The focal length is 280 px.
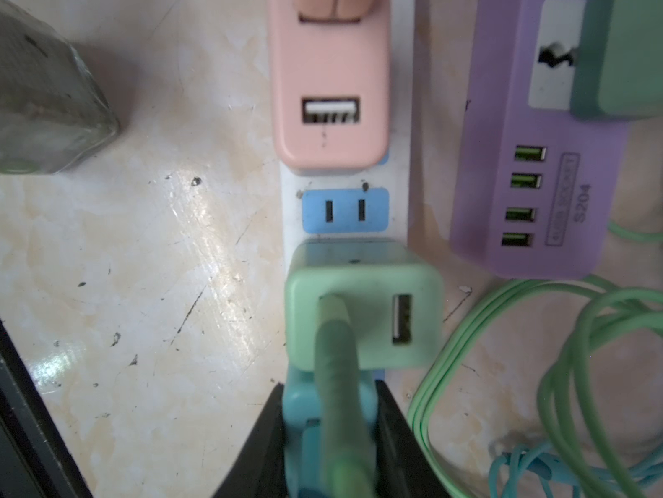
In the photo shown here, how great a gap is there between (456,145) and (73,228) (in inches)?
7.41

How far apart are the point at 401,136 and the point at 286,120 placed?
5.9 cm

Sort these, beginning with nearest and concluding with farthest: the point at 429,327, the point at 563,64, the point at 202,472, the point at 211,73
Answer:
1. the point at 429,327
2. the point at 563,64
3. the point at 211,73
4. the point at 202,472

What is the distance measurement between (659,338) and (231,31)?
0.268 meters

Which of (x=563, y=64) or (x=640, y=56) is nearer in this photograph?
(x=640, y=56)

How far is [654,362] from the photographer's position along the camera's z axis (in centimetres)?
16.6

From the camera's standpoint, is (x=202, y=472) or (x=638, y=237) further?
(x=202, y=472)

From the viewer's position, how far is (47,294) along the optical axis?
14.2cm

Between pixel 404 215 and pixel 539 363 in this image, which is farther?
pixel 539 363

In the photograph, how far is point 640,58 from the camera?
7.7cm

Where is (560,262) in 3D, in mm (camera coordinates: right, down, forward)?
(93, 5, 116)

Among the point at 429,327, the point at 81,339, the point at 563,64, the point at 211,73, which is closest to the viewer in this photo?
the point at 429,327

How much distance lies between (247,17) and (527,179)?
0.132m

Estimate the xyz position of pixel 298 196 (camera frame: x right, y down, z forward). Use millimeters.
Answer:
(-13, -19, 108)

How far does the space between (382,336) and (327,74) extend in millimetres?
58

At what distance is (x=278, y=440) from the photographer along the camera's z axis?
0.077 m

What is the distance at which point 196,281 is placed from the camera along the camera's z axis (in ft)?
0.472

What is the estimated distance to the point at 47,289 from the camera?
14.2 cm

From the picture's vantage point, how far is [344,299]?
0.228 ft

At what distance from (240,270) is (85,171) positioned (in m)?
0.083

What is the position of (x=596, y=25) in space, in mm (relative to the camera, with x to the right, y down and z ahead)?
(87, -69, 90)

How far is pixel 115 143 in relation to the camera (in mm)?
127

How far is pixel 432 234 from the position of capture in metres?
0.142
